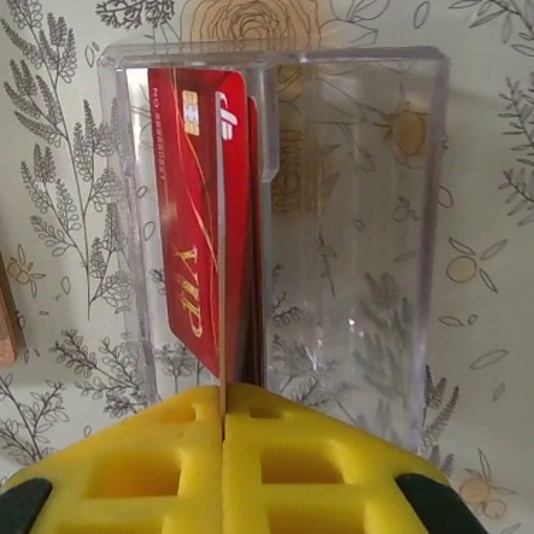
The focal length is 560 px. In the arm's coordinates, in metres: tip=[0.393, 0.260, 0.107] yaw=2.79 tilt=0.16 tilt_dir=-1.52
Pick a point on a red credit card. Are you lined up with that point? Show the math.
Red credit card: at (183, 93)
Going straight down, the gripper lands at: (225, 350)
Offset right in the image ≈ -0.012 m
Offset up in the image ≈ 0.047 m
Image right, in the arm's axes = (cos(yaw), sin(yaw)) = (cos(2.79), sin(2.79)) = (-0.939, 0.344)
Image up, in the arm's axes = (-sin(yaw), cos(yaw)) = (-0.344, -0.939)
Move = offset right × image right + offset up × image up = -0.012 × (-0.939, 0.344) + 0.047 × (-0.344, -0.939) = (-0.005, -0.048) m
Target = tip + move = (0.393, 0.260) + (-0.005, -0.048) = (0.388, 0.212) m
Distance to move = √((-0.005)² + (-0.048)²) = 0.048 m
Lined up (within 0.02 m)? 0.048 ≥ 0.02, so no
